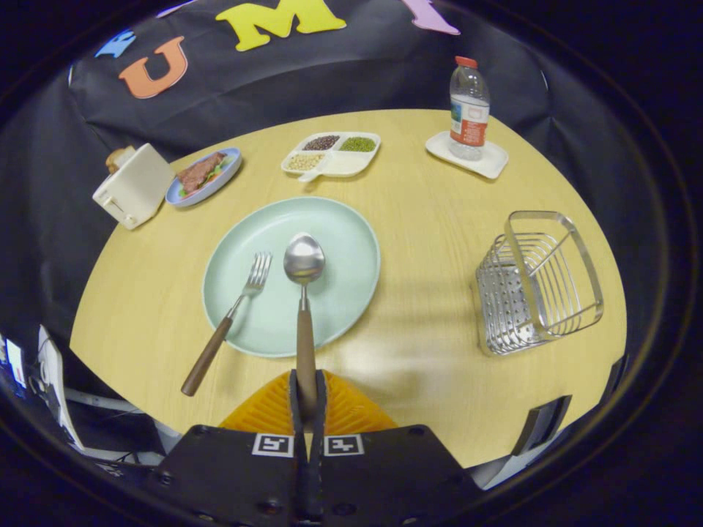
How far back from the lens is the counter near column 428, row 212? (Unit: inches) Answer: around 11.3 in
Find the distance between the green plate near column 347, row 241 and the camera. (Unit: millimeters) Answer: around 267 mm
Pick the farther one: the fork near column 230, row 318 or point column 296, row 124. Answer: point column 296, row 124
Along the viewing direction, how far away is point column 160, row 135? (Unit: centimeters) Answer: around 53.9 cm
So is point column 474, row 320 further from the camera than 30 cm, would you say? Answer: no
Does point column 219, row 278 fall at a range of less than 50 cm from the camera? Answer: yes
